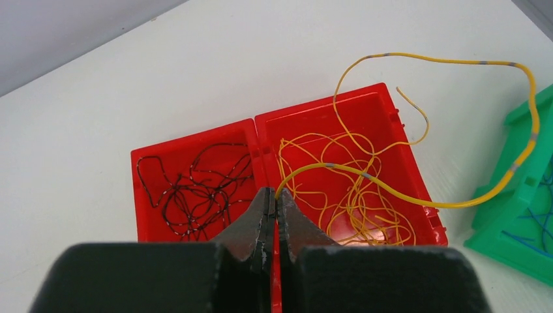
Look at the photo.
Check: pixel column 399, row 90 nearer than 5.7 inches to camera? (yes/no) no
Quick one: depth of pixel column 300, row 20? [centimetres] That's 36.9 centimetres.
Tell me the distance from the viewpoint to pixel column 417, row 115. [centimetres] It's 31.4 centimetres away.
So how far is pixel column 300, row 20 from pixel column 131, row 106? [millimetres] Around 250 millimetres.
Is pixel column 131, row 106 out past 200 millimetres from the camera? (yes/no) yes
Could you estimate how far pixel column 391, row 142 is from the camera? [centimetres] Approximately 24.0 centimetres.
